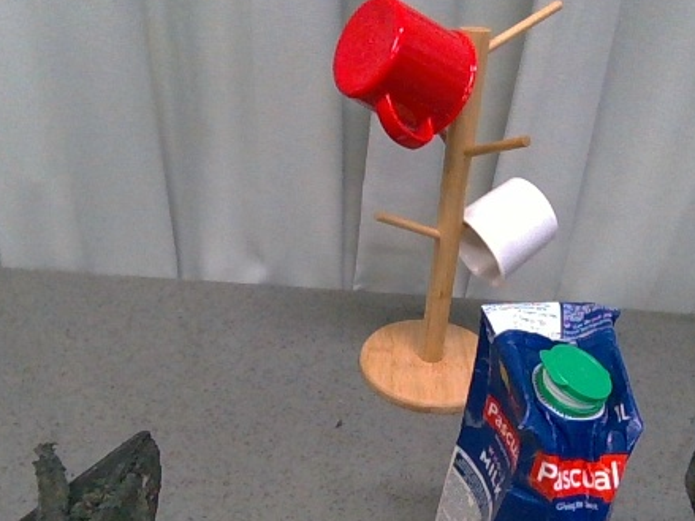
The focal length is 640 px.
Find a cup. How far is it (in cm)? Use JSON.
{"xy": [510, 220], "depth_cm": 50.7}
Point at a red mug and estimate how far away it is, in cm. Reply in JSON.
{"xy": [404, 65], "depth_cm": 38.7}
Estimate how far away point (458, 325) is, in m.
0.665
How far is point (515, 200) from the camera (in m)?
0.513
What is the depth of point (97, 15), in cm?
56.7
